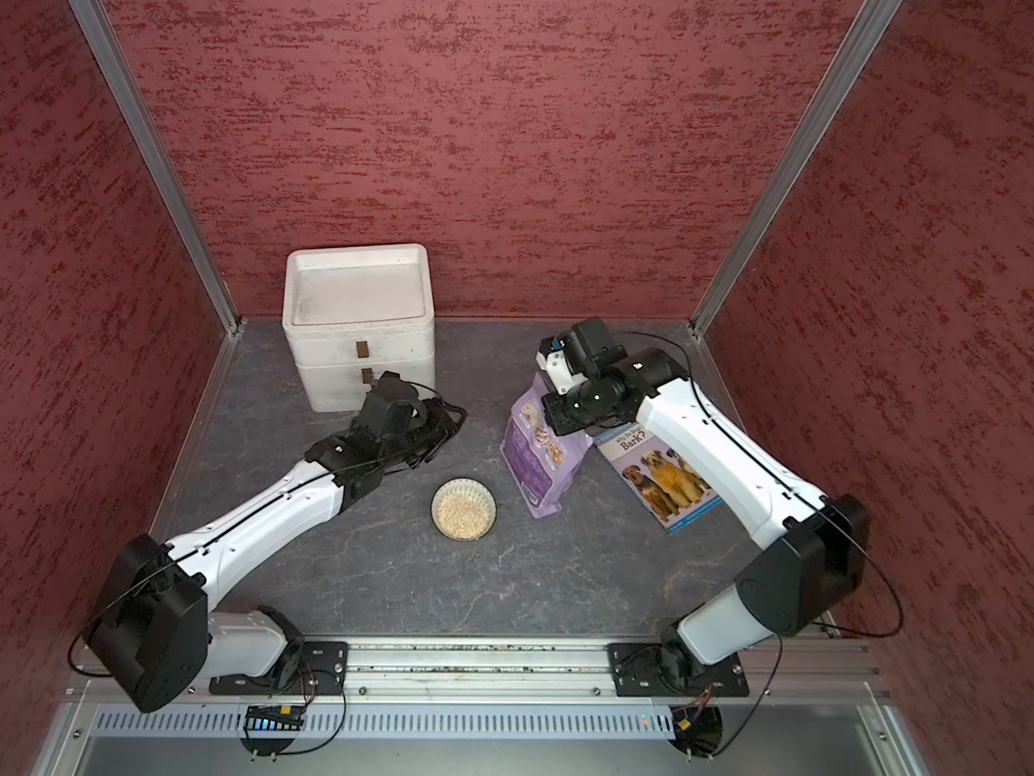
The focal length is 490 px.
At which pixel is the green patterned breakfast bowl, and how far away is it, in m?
(462, 509), 0.866 m
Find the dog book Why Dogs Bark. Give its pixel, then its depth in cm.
(662, 492), 92.6 cm
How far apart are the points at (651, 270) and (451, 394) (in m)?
0.554
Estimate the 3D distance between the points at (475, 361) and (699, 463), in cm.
67.9
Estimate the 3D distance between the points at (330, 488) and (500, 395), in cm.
60.1
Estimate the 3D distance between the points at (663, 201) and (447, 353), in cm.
56.4
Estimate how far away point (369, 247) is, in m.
0.965
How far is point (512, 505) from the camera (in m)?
0.930
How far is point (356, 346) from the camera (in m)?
0.905
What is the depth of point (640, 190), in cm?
99.2
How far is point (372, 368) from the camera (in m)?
0.962
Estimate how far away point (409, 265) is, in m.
0.985
